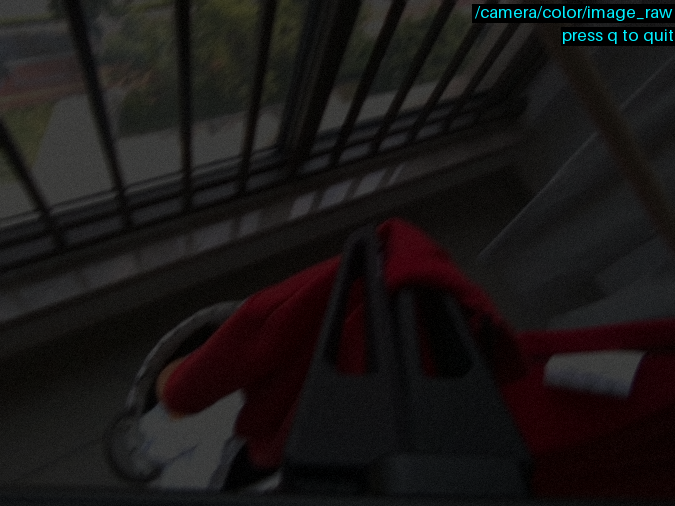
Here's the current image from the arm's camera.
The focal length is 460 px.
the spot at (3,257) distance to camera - 88 centimeters.
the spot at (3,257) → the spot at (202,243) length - 38 centimeters.
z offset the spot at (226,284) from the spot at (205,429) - 49 centimeters.
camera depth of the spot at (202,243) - 107 centimeters.
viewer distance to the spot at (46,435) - 106 centimeters.
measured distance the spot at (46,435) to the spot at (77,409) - 8 centimeters.
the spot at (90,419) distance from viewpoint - 110 centimeters.
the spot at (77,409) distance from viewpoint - 110 centimeters.
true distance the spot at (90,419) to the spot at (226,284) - 47 centimeters.
